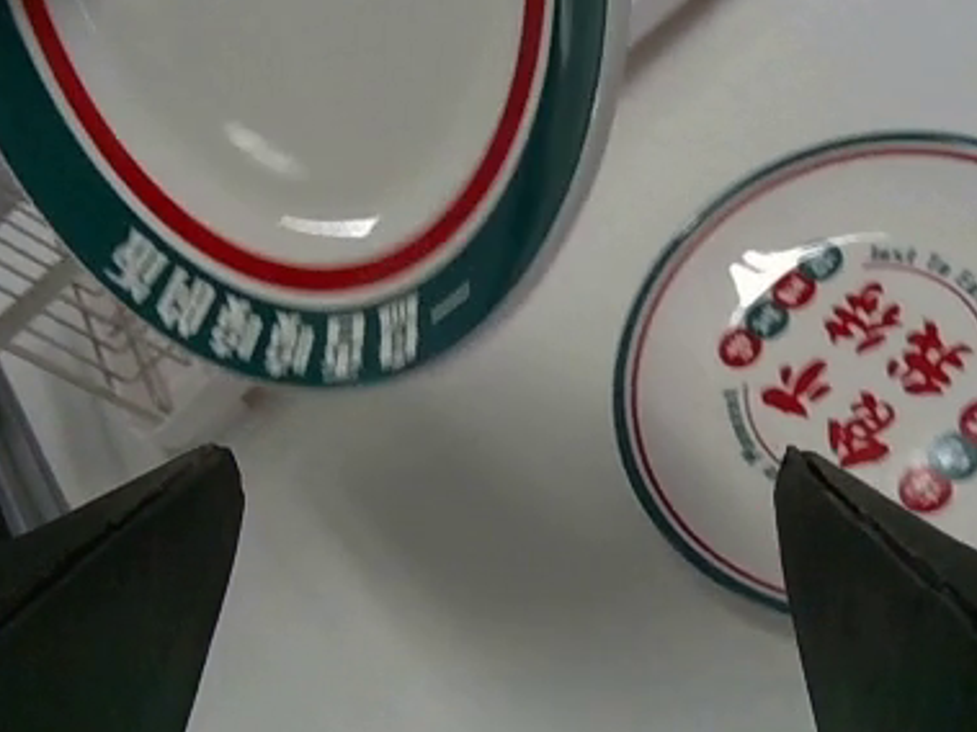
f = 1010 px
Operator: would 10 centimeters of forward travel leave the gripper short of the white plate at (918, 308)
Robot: Yep.
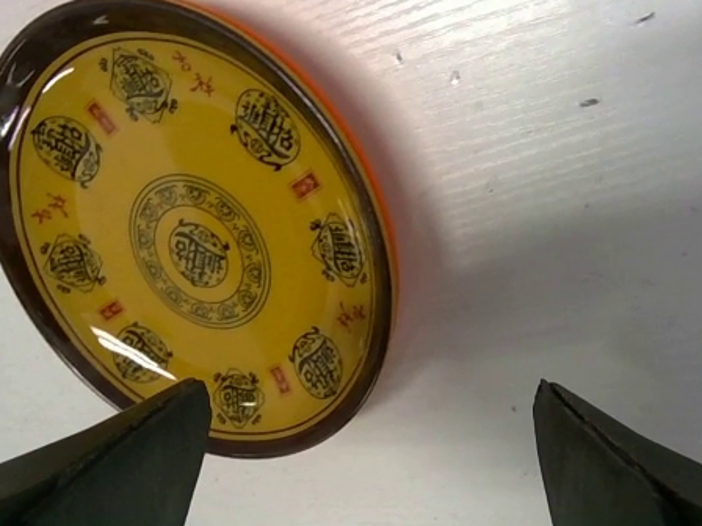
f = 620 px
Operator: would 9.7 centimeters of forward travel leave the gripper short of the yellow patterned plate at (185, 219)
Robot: Nope.
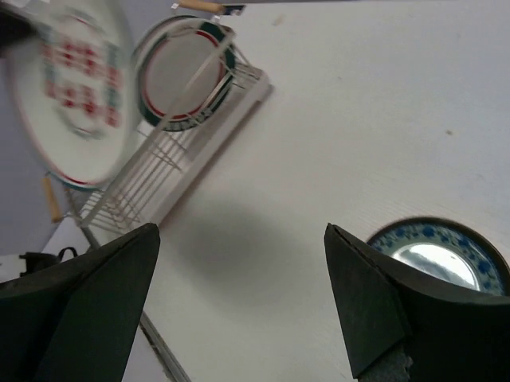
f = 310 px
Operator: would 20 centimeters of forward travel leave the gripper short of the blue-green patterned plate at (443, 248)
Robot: Nope.
